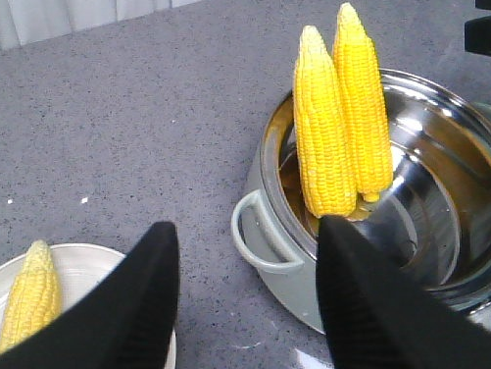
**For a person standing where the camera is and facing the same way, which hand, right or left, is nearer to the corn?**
left

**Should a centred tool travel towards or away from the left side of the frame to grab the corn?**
towards

